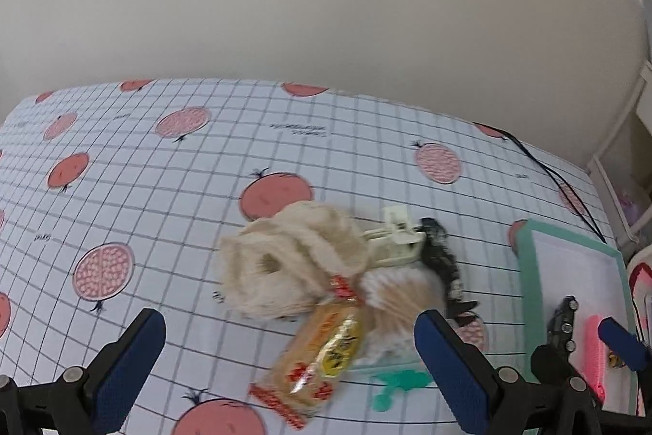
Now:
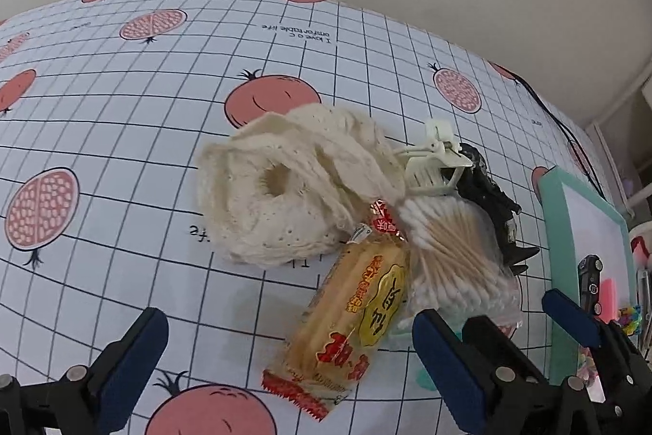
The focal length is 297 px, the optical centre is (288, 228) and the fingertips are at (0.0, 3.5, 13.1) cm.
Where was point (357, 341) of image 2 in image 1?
[318, 371]
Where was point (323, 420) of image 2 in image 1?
[302, 430]
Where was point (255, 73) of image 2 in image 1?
[263, 172]
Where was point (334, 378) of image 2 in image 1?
[305, 397]
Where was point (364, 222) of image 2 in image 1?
[330, 290]
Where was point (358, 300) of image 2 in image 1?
[317, 343]
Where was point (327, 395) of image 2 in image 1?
[301, 410]
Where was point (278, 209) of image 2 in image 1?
[271, 282]
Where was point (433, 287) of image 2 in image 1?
[383, 336]
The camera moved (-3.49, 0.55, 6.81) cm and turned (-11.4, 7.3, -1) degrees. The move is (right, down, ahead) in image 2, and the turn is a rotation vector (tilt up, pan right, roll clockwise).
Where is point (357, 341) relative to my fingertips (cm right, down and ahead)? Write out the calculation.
In image 1: (318, 371)
Lens distortion: significant, but it mostly cancels in the depth
With the camera's turn undone = (318, 371) rotated by (11.4, -7.3, 1) degrees = (277, 303)
Disparity in x = 277 − 357 = -80 px
Pixels from centre = 277 − 288 = -11 px
Depth = (focal length × move right − pixels from centre × move ahead) / disparity = (297 × (-3.49) − (-11) × 6.81) / (-80) = (-1036.53 − (-74.91)) / (-80) = -961.62 / (-80) = 12.0 cm
Right of the camera ≈ 3.0 cm
Down from the camera ≈ 5.0 cm
Offset = (right, down, depth) − fingertips = (3.0, 5.0, 12.0) − (0.0, 3.5, 13.1) = (3.0, 1.5, -1.1) cm
Between the fingers? maybe
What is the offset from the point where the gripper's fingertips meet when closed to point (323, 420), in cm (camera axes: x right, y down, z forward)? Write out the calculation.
In image 1: (302, 430)
Lens distortion: too large to triangulate
Estimated depth ≈ 13.1 cm
Right of the camera ≈ 1.9 cm
Down from the camera ≈ 10.0 cm
Offset = (right, down, depth) − fingertips = (1.9, 10.0, 13.1) − (0.0, 3.5, 13.1) = (1.9, 6.5, 0.0) cm
Between the fingers? no
